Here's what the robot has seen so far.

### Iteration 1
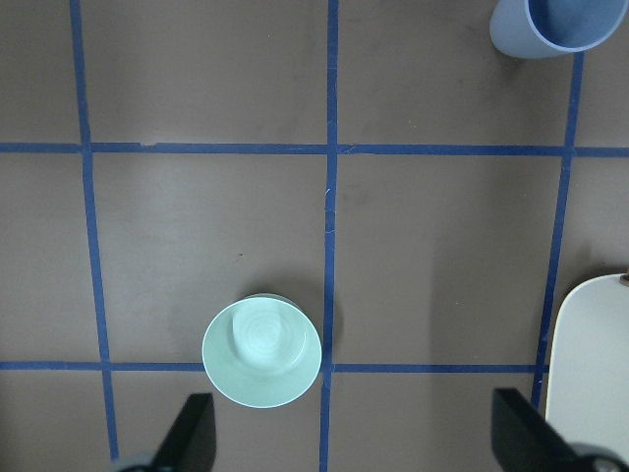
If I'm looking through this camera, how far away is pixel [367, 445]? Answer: 52.6 cm.
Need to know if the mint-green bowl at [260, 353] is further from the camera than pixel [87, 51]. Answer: Yep.
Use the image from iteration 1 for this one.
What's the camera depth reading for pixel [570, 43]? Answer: 37.8 cm.

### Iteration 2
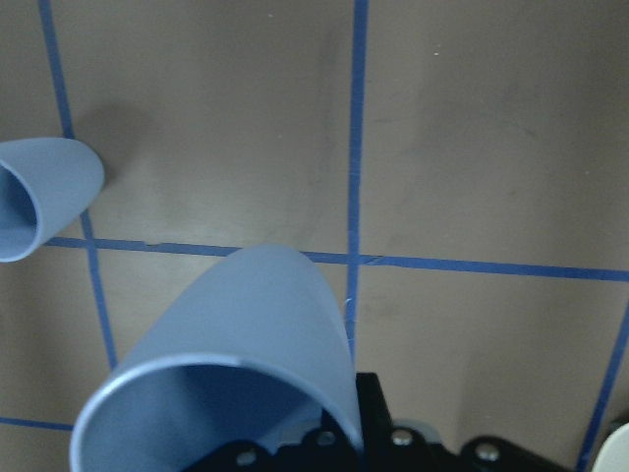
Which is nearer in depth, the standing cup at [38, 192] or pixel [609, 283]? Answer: The standing cup at [38, 192].
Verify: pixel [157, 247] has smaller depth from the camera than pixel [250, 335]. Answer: Nope.
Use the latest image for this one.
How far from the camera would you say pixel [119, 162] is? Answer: 38.8 cm.
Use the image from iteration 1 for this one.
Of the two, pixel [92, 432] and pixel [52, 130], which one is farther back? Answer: Pixel [92, 432].
